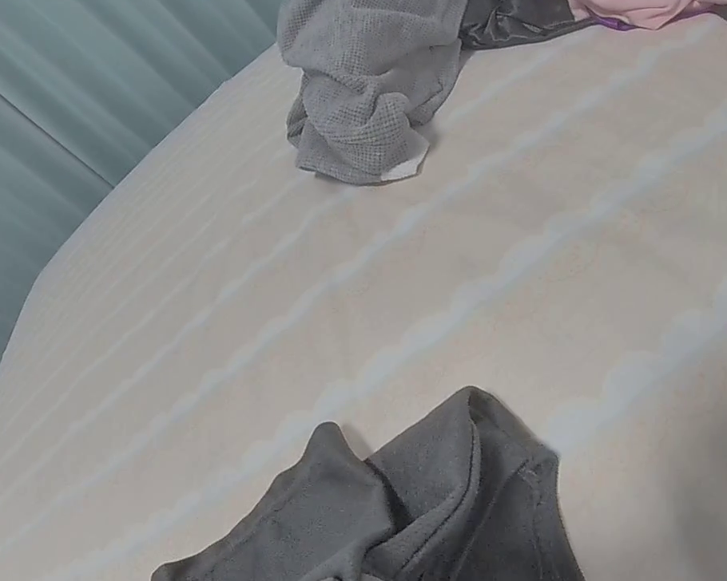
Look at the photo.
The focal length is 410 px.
**Question:** How far does the point at [274, 518] lie from the point of view of this shot? No need to be exact. Answer in a sentence.
**Answer:** The distance between the lens and the point at [274, 518] is 157 millimeters.

**Question:** I'd like to know the distance between the point at [107, 124] and the point at [52, 274]. No need to be exact. Answer in a sentence.
**Answer:** The actual distance between the point at [107, 124] and the point at [52, 274] is close to 589 millimeters.

**Question:** Which one is deeper in the image, the point at [338, 472] or the point at [85, 25]? Answer in a sentence.
**Answer:** Of the point at [85, 25] and the point at [338, 472], the more remote from the camera is the point at [85, 25].

**Question:** Give me the range from the camera to the point at [52, 274]. No need to be exact. Answer in a sentence.
**Answer:** The range from the camera to the point at [52, 274] is 1001 millimeters.

**Question:** Taking 2100 millimeters as the threshold, is the point at [107, 124] beyond it from the camera? Yes or no?
**Answer:** no

**Question:** Would the point at [549, 138] be more than 400 millimeters from the camera in this shot? Yes or no?
**Answer:** no

**Question:** Depth estimate for the point at [42, 514], please. No need to be exact. Answer in a sentence.
**Answer:** The point at [42, 514] is at a depth of 297 millimeters.

